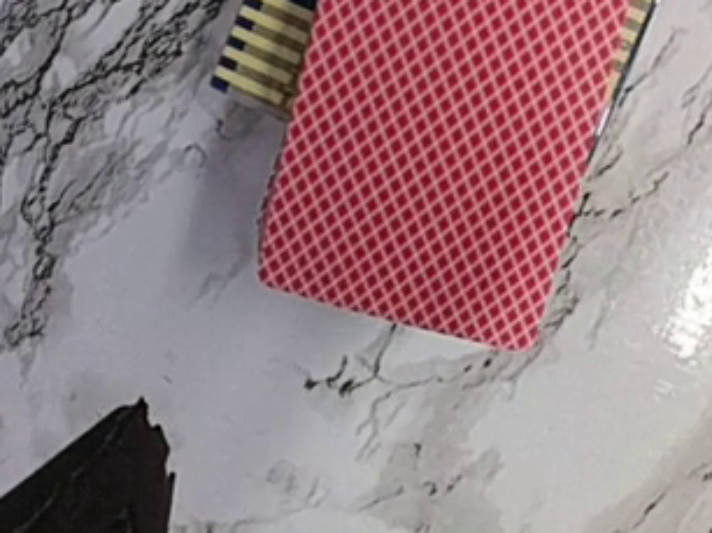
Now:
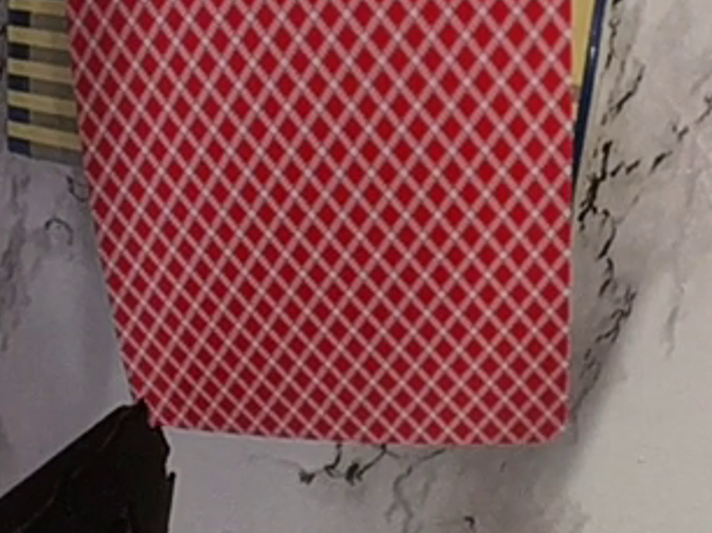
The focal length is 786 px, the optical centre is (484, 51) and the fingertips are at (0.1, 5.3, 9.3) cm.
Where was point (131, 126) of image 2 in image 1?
[324, 98]
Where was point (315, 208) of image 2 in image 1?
[420, 174]
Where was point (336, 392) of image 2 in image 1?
[400, 285]
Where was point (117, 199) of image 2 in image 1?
[298, 138]
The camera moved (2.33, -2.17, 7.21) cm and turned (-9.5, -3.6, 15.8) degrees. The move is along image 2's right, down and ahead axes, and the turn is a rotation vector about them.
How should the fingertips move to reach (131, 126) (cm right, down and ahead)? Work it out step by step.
Same point in image 1: (324, 98)
Lens distortion: too large to triangulate
Depth ~ 9.2 cm
Right of the camera ~ -4.4 cm
Down from the camera ~ 1.0 cm
From the fingertips = (right, down, depth) - fingertips = (-4.4, 1.0, 9.2) - (0.1, 5.3, 9.3) = (-4.5, -4.3, -0.1) cm
Would the fingertips close on that exact spot? no
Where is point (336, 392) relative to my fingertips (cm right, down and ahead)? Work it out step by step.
Same point in image 1: (400, 285)
Lens distortion: significant, but it mostly cancels in the depth
Without the rotation = (400, 285) rotated by (9.5, 3.6, -15.8) degrees = (498, 156)
Parallax in y = 156 - 392 = -236 px
Pixels from centre = 156 - 51 = 105 px
Depth = (focal length * move down - pixels from centre * move ahead) / parallax = (786 * (-2.17) - 105 * 7.21) / (-236) = (-1705.62 - 757.05) / (-236) = -2462.67 / (-236) = 10.4 cm
Right of the camera ~ -2.1 cm
Down from the camera ~ 4.9 cm
From the fingertips = (right, down, depth) - fingertips = (-2.1, 4.9, 10.4) - (0.1, 5.3, 9.3) = (-2.2, -0.4, 1.1) cm
Would the fingertips close on that exact spot? maybe
